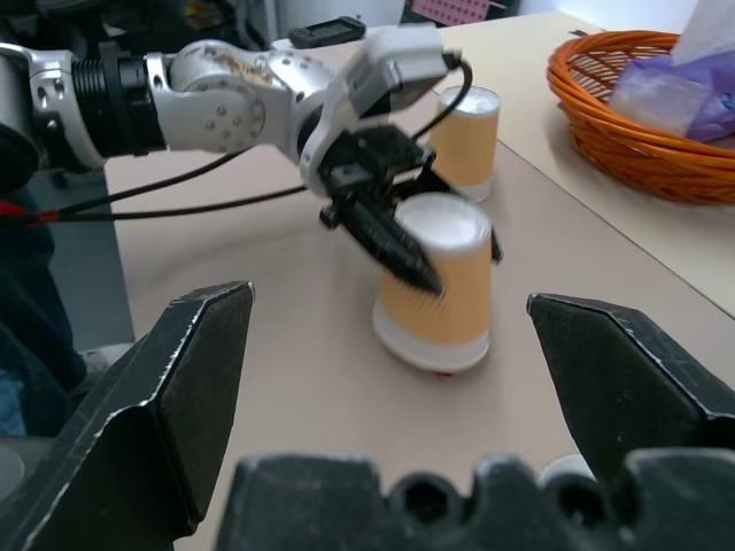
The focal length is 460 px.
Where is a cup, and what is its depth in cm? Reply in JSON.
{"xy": [438, 333], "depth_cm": 26.4}
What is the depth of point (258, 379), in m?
0.283
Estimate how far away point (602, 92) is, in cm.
52.5
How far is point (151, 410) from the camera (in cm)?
5.7
